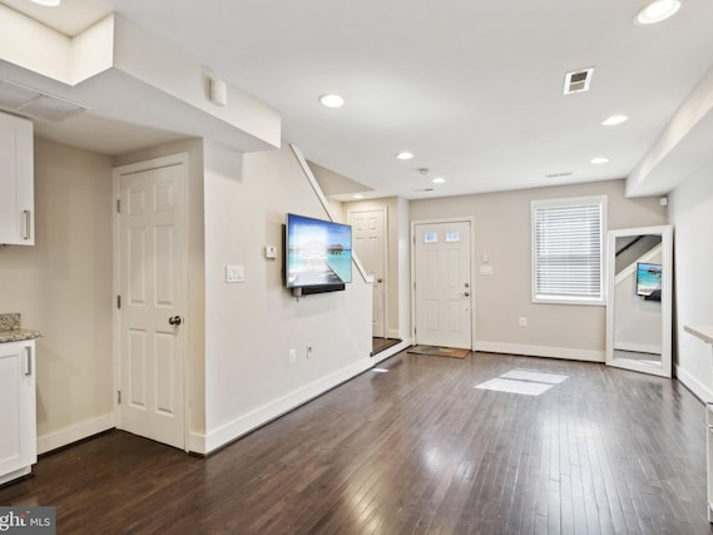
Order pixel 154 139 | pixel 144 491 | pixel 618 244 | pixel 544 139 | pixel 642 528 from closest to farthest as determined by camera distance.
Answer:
pixel 642 528 < pixel 144 491 < pixel 154 139 < pixel 544 139 < pixel 618 244

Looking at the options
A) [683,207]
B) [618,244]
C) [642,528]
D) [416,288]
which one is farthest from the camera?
[416,288]

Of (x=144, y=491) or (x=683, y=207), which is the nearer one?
(x=144, y=491)

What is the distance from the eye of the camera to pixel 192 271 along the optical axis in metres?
2.84

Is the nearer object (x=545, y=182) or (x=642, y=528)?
(x=642, y=528)

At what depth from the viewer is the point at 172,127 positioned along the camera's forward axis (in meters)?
2.58

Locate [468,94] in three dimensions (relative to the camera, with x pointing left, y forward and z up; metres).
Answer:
(-0.78, 2.61, 1.20)

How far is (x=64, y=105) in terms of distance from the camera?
2.24 metres

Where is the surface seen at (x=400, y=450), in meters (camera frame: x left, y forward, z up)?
(-0.32, 2.75, -1.33)

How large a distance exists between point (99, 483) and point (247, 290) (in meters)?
1.54

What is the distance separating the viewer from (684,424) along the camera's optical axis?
3.07 m

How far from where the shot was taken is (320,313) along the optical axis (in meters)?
4.05

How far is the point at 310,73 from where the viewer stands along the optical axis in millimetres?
2344

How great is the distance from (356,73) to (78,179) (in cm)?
236

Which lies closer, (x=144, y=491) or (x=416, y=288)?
(x=144, y=491)

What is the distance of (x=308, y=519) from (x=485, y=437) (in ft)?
5.08

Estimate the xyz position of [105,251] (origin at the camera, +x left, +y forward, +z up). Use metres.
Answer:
(2.08, 3.24, 0.14)

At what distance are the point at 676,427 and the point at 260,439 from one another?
132 inches

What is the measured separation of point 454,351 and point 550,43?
464 cm

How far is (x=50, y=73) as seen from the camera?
191 centimetres

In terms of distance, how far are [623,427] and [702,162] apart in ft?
8.32

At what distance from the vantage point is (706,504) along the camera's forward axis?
2.02 meters

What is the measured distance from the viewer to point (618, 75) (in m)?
2.32
